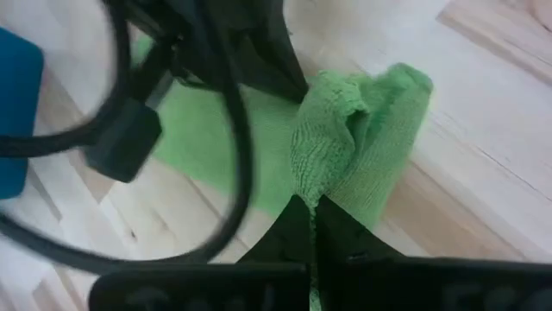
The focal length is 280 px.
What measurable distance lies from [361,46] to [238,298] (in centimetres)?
19.0

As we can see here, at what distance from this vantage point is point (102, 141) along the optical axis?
4.40 inches

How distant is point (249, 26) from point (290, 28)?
80 mm

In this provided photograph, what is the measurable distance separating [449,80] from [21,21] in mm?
441

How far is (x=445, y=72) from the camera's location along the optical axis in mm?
171

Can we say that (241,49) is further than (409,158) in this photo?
No

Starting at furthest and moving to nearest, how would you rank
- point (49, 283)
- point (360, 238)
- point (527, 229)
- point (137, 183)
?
point (49, 283)
point (137, 183)
point (527, 229)
point (360, 238)

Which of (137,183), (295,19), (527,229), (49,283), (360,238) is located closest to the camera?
(360,238)

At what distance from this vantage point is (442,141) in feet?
0.557

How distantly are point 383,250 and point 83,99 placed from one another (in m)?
0.316

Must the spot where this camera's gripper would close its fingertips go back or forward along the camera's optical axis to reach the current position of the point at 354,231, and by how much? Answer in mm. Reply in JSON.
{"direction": "back", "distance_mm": 36}

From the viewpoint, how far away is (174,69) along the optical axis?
13.6 cm

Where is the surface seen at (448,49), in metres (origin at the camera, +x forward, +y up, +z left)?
(0.172, 0.066, -0.106)

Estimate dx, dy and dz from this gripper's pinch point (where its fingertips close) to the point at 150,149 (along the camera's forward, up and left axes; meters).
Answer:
(0.012, 0.022, 0.065)

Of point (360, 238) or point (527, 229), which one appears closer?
point (360, 238)

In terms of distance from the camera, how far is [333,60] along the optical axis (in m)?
0.196

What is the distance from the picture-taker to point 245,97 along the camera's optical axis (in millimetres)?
212

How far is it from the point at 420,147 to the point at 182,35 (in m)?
0.148

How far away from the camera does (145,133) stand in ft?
0.385

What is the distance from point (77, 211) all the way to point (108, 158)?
0.212m

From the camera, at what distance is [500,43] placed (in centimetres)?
16.2

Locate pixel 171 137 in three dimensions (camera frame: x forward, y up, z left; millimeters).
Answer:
(235, 16, 88)

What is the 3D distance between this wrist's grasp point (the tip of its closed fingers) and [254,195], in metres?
0.103

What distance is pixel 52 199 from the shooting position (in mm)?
286

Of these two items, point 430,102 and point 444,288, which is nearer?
point 444,288

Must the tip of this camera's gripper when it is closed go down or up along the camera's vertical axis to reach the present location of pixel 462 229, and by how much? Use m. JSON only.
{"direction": "down", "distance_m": 0.024}

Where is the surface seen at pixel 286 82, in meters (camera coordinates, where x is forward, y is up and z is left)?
(0.170, 0.045, -0.006)
